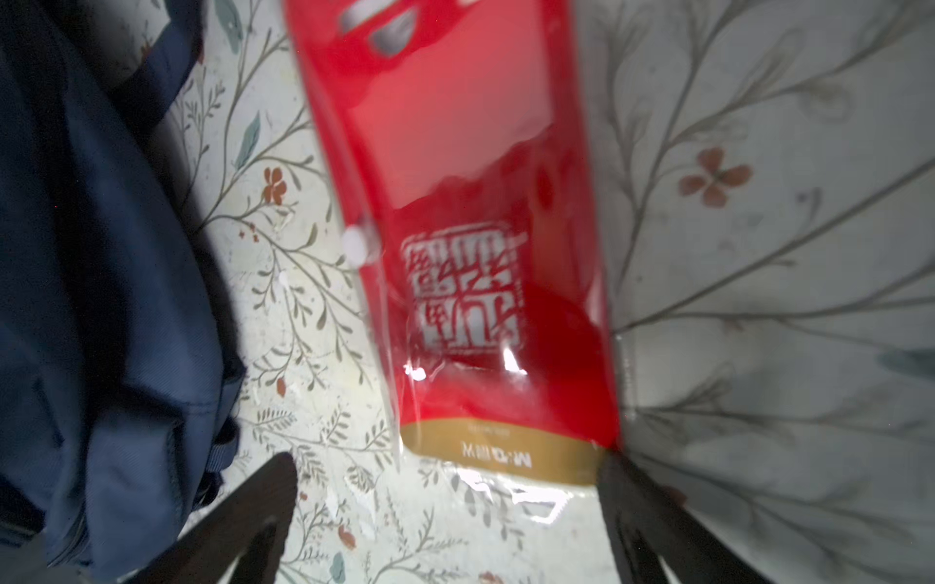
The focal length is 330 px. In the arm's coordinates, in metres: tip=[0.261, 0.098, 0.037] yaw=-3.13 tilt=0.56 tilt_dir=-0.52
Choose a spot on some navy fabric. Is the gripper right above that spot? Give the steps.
Navy fabric: pixel (121, 380)
Where the gripper would land: (472, 436)
Gap right in the image ≈ -0.176 m
Gap up in the image ≈ -0.008 m (measured in the arm's xy plane; from this camera angle, the point appears above the landing spot)
Image right, in the arm's axes = (cos(yaw), sin(yaw)) = (cos(-3.13), sin(-3.13)) = (-1.000, -0.012)
Image up, in the arm's axes = (-sin(yaw), cos(yaw)) = (0.012, -1.000)
Move = gap right × image right + gap up × image up = -0.176 × (-1.000, -0.012) + (-0.008) × (0.012, -1.000) = (0.176, 0.010) m
Goal = tip + move = (0.261, 0.098) + (0.176, 0.010) = (0.437, 0.108) m
Distance to move = √(0.176² + 0.010²) = 0.176 m
Lined up (within 0.02 m)? 0.176 ≥ 0.02, so no
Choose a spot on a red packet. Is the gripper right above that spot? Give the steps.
Red packet: pixel (443, 83)
Where the gripper would land: (472, 436)
Gap right in the image ≈ -0.008 m
Gap up in the image ≈ 0.100 m
Image right, in the arm's axes = (cos(yaw), sin(yaw)) = (cos(-3.13), sin(-3.13)) = (-1.000, -0.012)
Image up, in the arm's axes = (-sin(yaw), cos(yaw)) = (0.012, -1.000)
Move = gap right × image right + gap up × image up = -0.008 × (-1.000, -0.012) + 0.100 × (0.012, -1.000) = (0.009, -0.100) m
Goal = tip + move = (0.261, 0.098) + (0.009, -0.100) = (0.270, -0.002) m
Distance to move = √(0.009² + (-0.100)²) = 0.100 m
Lined up (within 0.02 m)? 0.100 ≥ 0.02, so no
